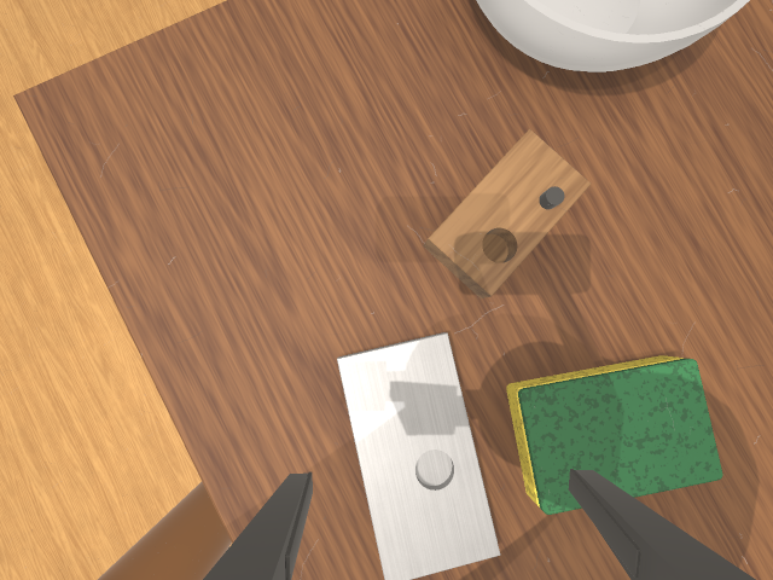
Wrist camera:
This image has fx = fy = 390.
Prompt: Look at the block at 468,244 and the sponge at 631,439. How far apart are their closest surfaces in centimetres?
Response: 5

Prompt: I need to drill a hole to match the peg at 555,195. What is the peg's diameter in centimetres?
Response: 1

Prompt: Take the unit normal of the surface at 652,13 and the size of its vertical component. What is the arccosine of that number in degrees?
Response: 42

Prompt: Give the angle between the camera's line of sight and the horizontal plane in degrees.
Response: 84

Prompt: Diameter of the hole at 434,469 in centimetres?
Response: 2

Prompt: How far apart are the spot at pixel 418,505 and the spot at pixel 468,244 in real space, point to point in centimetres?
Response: 15

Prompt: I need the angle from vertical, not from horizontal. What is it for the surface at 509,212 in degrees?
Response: 90

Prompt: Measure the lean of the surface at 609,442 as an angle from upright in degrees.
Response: 90

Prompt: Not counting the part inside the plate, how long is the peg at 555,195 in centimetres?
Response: 1

